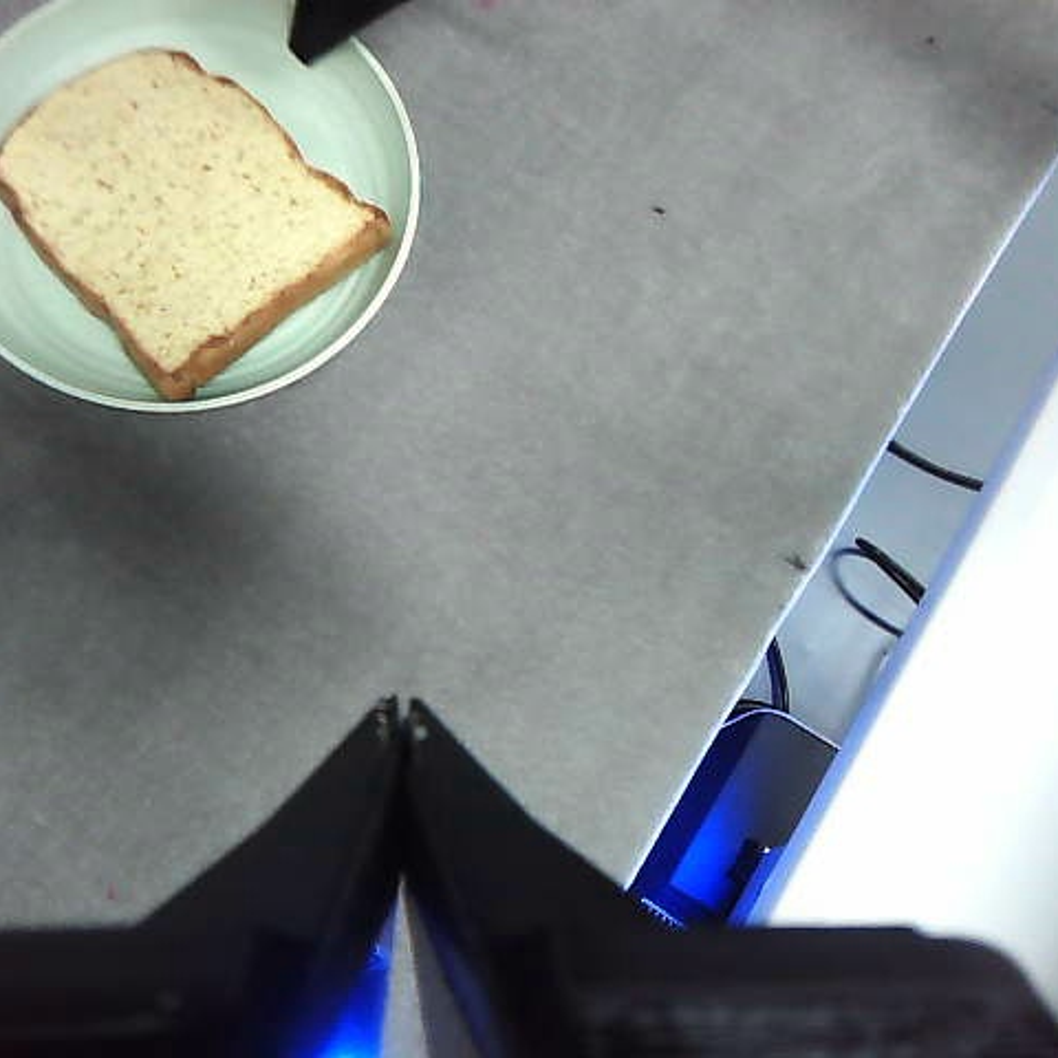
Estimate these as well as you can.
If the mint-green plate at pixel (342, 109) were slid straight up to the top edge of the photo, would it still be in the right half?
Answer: no
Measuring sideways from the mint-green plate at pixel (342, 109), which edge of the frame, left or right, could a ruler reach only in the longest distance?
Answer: right
